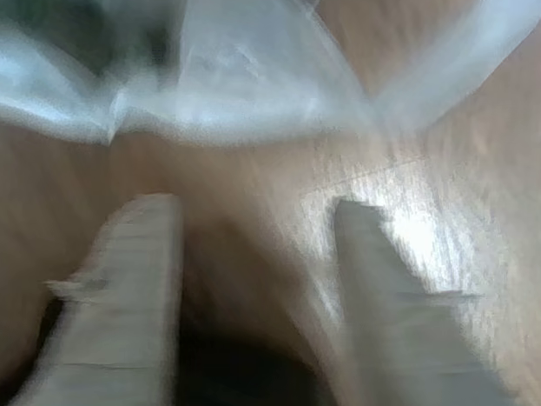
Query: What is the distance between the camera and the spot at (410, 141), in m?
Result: 0.55 metres
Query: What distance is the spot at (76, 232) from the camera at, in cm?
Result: 59 centimetres
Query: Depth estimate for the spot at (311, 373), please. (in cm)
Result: 67 centimetres
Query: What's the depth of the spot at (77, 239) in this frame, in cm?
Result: 59 centimetres
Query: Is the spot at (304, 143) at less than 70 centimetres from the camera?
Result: yes
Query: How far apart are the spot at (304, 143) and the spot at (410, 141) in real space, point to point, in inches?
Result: 4 inches
